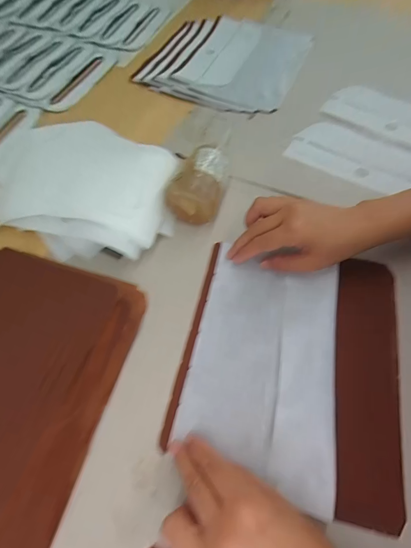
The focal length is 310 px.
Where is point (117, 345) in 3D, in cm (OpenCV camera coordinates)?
(-9.0, 7.3, 31.3)

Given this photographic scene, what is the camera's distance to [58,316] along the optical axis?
1.023 ft

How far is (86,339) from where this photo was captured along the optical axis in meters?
0.304

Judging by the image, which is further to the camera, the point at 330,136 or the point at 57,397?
the point at 330,136

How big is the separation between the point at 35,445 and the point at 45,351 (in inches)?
3.17

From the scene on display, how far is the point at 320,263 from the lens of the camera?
324 mm

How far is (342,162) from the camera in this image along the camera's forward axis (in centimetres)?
43.2

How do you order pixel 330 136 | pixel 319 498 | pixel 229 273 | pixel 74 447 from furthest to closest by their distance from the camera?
pixel 330 136, pixel 229 273, pixel 74 447, pixel 319 498

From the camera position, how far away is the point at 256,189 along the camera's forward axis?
0.413m

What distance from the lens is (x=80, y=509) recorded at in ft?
0.829

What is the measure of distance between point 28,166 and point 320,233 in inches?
15.70

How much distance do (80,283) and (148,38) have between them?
0.741 meters

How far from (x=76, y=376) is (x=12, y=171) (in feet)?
1.056

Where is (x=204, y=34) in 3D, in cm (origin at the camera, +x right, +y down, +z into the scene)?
(-0.3, -50.4, 64.3)

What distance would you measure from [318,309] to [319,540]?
182 mm

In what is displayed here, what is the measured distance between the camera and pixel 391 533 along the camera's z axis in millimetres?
240

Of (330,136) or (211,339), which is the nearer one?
(211,339)

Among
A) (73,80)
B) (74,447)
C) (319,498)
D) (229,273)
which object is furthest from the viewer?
(73,80)

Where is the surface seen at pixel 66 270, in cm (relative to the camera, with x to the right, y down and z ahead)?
(-15.4, -0.3, 33.8)

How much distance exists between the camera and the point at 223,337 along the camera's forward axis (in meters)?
0.323

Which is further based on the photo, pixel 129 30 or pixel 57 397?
pixel 129 30

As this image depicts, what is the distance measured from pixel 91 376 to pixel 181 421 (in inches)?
3.81

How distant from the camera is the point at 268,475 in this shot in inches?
10.00
